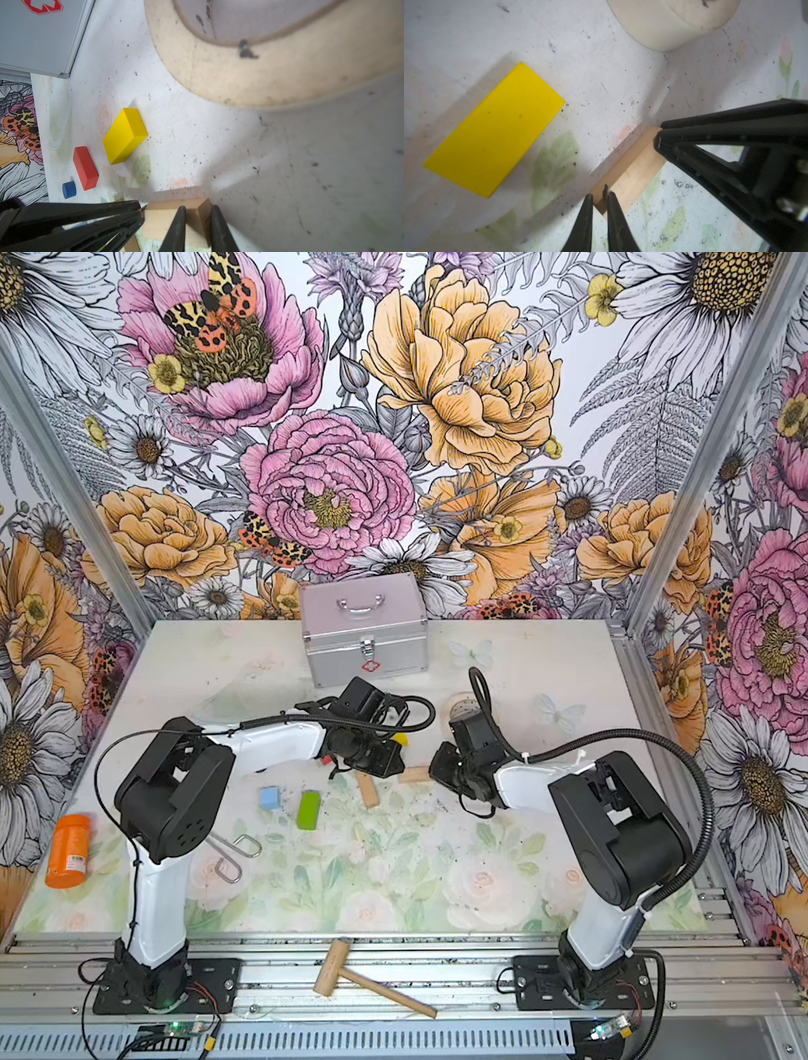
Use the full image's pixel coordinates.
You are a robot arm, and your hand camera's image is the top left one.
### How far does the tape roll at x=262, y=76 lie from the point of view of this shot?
Around 4.3 centimetres.

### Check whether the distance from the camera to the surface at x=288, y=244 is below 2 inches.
No.

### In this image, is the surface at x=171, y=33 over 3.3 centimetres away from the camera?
Yes.

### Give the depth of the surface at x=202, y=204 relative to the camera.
Around 9.4 centimetres.

